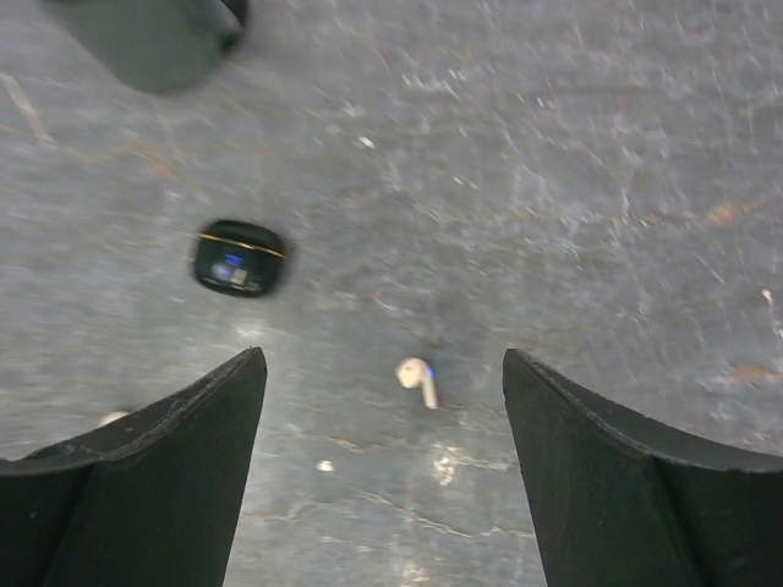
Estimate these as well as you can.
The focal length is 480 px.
how far left or right do the fingers have to go to be in line with the dark green ceramic mug
No need to be exact.
=> 13 cm left.
Straight-line distance, gripper fingertips to the cream earbud at pixel (414, 373)? No need to be exact.
=> 13 cm.
how much further forward from the fingertips to the dark green ceramic mug
No need to be exact.
=> 21 cm.
